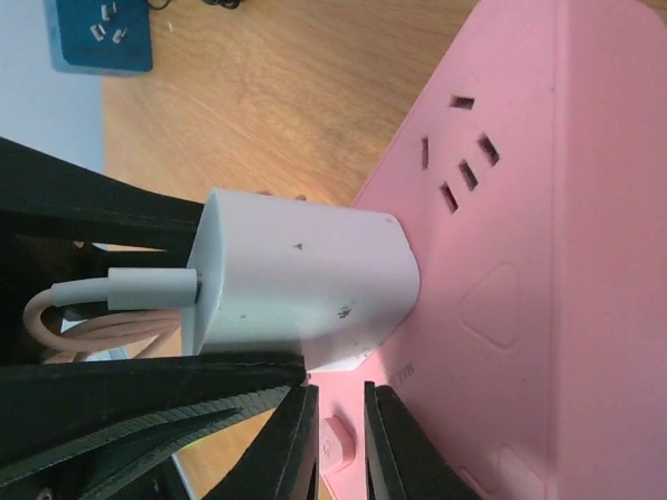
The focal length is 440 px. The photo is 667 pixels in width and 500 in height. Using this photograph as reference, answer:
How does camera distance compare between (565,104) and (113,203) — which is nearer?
(565,104)

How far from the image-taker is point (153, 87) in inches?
13.42

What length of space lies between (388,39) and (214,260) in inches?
4.34

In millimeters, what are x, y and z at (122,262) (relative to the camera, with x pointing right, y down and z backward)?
(-61, 4, -128)

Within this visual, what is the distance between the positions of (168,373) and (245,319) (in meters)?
0.018

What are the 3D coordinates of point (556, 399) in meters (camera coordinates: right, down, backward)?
(0.031, 0.021, -0.061)

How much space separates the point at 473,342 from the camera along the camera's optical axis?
7.5cm

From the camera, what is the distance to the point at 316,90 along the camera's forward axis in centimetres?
18.5

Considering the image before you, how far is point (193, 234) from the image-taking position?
100 millimetres

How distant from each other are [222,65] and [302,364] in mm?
208

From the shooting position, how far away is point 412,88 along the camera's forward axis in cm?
14.5

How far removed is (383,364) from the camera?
0.102m

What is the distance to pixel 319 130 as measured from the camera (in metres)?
0.188

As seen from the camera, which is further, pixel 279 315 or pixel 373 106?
pixel 373 106

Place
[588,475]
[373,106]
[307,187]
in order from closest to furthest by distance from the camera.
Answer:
1. [588,475]
2. [373,106]
3. [307,187]

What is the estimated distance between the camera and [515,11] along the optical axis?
0.074 meters

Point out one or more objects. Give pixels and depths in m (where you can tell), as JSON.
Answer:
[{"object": "white cable", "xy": [109, 289]}, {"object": "pink socket", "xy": [544, 266], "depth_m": 0.063}]

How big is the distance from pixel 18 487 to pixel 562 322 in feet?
0.373
